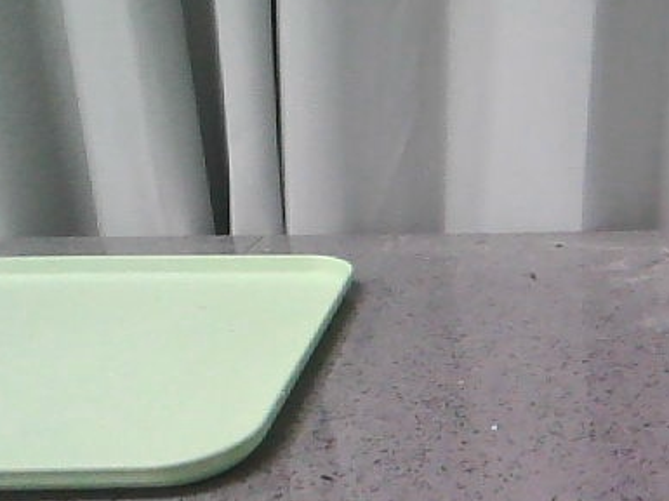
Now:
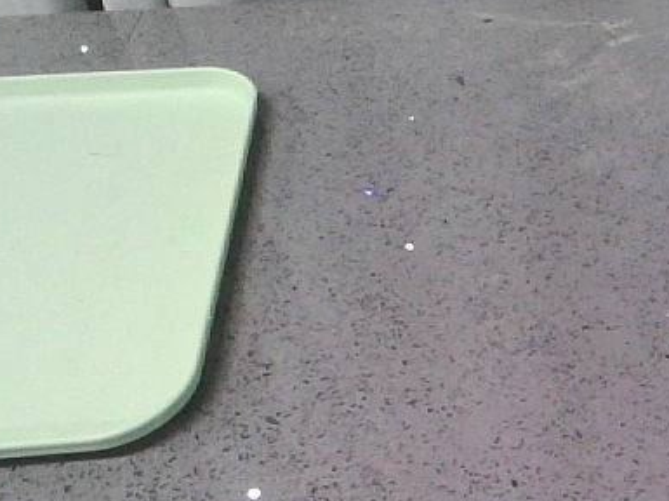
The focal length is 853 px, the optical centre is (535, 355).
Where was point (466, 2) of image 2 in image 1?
[540, 235]
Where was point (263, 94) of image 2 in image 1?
[357, 279]
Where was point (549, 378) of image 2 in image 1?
[609, 457]
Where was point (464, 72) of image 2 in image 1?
[537, 272]
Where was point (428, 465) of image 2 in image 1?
out of view
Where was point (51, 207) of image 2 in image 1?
[154, 337]
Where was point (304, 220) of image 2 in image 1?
[381, 351]
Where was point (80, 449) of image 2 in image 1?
[136, 484]
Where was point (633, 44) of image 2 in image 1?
out of view
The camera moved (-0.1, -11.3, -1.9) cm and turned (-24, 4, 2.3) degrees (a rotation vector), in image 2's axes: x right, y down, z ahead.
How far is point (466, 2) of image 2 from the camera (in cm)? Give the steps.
In image 1: (540, 235)
Lens distortion: small
Without the rotation = (540, 235) rotated by (24, -4, -2.3) degrees = (461, -178)
Disparity in y = -178 - 2 = -180 px
Pixels from centre = -178 - 355 = -533 px
Depth = (focal length * move down - pixels from centre * move ahead) / disparity = (853 * (-11.3) - (-533) * (-1.9)) / (-180) = (-9638.9 - 1012.7) / (-180) = -10651.6 / (-180) = 59.2 cm
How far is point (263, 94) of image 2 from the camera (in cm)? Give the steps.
In image 1: (357, 279)
Lens distortion: small
Without the rotation = (357, 279) rotated by (24, -4, -2.3) degrees = (252, -115)
Disparity in y = -115 - 94 = -209 px
Pixels from centre = -115 - 355 = -470 px
Depth = (focal length * move down - pixels from centre * move ahead) / disparity = (853 * (-11.3) - (-470) * (-1.9)) / (-209) = (-9638.9 - 893) / (-209) = -10531.9 / (-209) = 50.4 cm
